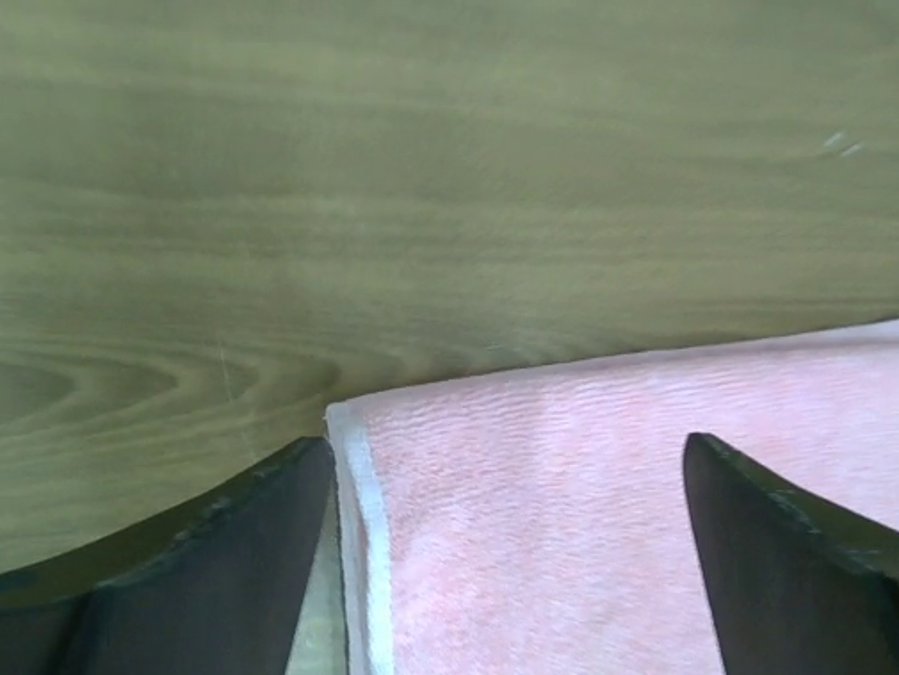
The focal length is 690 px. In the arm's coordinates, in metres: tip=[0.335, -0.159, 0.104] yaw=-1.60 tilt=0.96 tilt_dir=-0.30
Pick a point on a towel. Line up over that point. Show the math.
Towel: pixel (531, 633)
Going straight down, the gripper lands at: (413, 423)
Gap right in the picture ≈ 0.044 m
Gap up in the picture ≈ -0.076 m
Picture right, in the arm's axes = (cos(yaw), sin(yaw)) = (cos(-1.60), sin(-1.60)) = (-0.029, -1.000)
Picture up, in the arm's axes = (-sin(yaw), cos(yaw)) = (1.000, -0.029)
Move = gap right * picture right + gap up * picture up = 0.044 * (-0.029, -1.000) + (-0.076) * (1.000, -0.029) = (-0.077, -0.042) m
Target = tip + move = (0.335, -0.159) + (-0.077, -0.042) = (0.258, -0.201) m
Length of the move = sqrt((-0.077)^2 + (-0.042)^2) = 0.088 m
Lined up before the move (within 0.02 m)? 0.088 >= 0.02, so no
